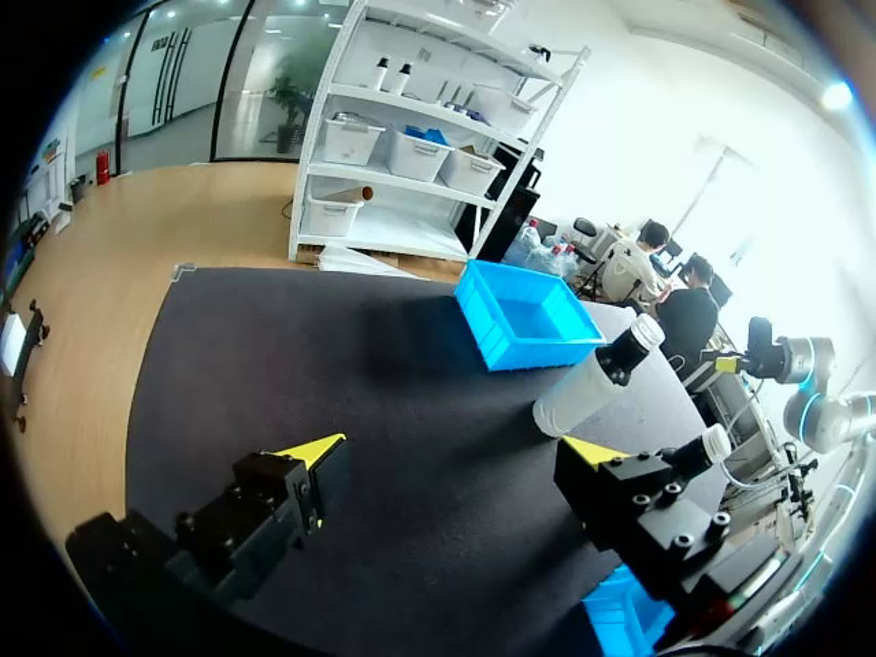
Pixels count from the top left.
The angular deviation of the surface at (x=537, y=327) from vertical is 88 deg.
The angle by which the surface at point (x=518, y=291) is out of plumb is 5 deg.
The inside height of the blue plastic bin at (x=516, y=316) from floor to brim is 7 cm.
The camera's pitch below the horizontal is 41 deg.
